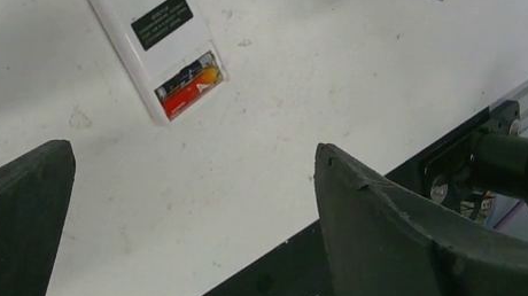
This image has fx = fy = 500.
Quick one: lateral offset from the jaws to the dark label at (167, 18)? left: 2.0 cm
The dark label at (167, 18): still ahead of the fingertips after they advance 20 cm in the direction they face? nope
